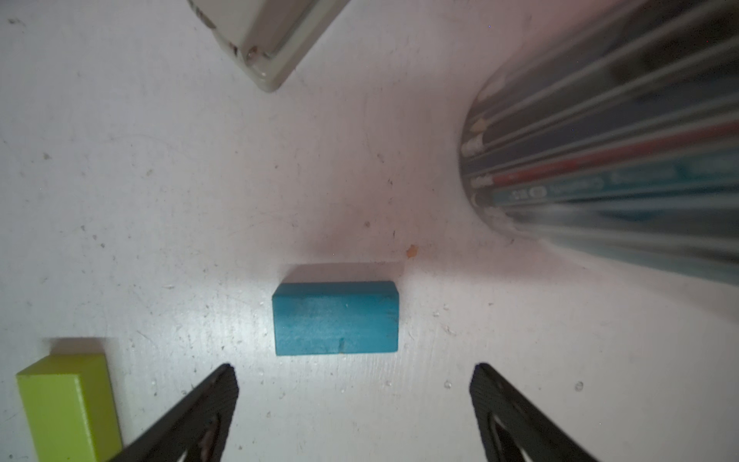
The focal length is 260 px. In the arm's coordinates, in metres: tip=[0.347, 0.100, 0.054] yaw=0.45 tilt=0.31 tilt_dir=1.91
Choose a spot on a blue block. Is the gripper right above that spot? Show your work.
Blue block: at (336, 318)
Going straight down, the gripper lands at: (358, 333)
Offset right in the picture ≈ -0.010 m
Offset up in the picture ≈ 0.007 m
Picture right, in the arm's axes = (cos(yaw), sin(yaw)) = (cos(0.45), sin(0.45)) = (0.900, 0.435)
Picture up, in the arm's axes = (-sin(yaw), cos(yaw)) = (-0.435, 0.900)
Move = offset right × picture right + offset up × picture up = -0.010 × (0.900, 0.435) + 0.007 × (-0.435, 0.900) = (-0.012, 0.002) m
New position = tip + move = (0.347, 0.100) + (-0.012, 0.002) = (0.335, 0.102) m
Distance to move = √((-0.012)² + 0.002²) = 0.012 m
Lined up (within 0.02 m)? 0.012 < 0.02, so yes
